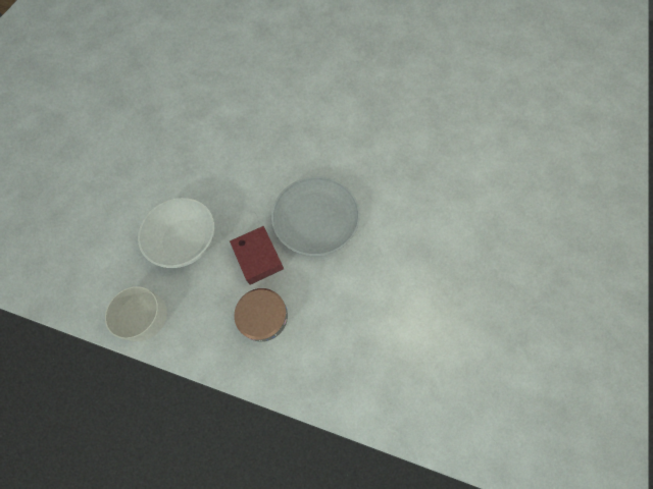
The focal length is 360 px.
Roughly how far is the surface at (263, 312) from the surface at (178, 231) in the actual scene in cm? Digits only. 24.1
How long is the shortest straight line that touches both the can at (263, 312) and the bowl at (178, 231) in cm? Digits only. 10.5
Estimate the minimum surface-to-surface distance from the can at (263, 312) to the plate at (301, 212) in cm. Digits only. 8.1
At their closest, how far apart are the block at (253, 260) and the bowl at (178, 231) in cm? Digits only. 2.8
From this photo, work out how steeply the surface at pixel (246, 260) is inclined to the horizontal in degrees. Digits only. 0
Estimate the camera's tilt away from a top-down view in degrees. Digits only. 23
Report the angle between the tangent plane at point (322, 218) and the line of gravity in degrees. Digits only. 90
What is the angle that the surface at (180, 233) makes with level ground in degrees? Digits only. 0
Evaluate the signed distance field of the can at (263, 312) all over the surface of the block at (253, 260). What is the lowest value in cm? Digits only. 2.0
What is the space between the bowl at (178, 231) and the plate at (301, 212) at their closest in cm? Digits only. 10.2
